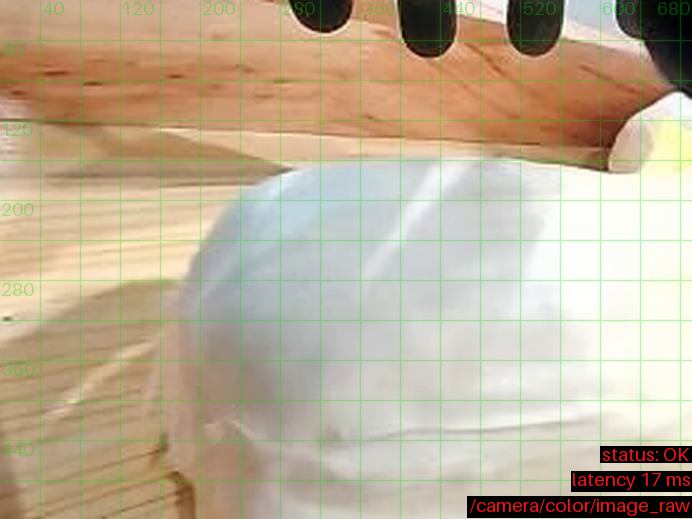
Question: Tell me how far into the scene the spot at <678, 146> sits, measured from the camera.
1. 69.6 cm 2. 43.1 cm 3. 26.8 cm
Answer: 3. 26.8 cm

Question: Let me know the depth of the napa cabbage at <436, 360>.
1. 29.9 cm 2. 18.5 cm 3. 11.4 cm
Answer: 3. 11.4 cm

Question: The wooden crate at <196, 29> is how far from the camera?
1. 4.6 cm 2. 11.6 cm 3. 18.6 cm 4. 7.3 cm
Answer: 3. 18.6 cm

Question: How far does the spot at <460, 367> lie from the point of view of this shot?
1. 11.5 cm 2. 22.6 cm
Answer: 1. 11.5 cm

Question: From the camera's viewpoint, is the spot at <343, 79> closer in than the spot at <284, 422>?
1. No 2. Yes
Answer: 1. No

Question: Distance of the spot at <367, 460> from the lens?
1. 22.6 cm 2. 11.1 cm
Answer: 2. 11.1 cm

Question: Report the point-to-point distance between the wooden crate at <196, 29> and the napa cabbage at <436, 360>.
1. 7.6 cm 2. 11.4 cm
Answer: 2. 11.4 cm

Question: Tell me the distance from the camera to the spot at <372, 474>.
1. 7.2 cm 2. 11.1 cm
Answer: 2. 11.1 cm

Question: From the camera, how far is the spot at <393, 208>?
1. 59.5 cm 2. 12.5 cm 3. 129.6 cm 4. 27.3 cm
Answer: 2. 12.5 cm

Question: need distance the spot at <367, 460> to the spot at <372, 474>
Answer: 0.3 cm

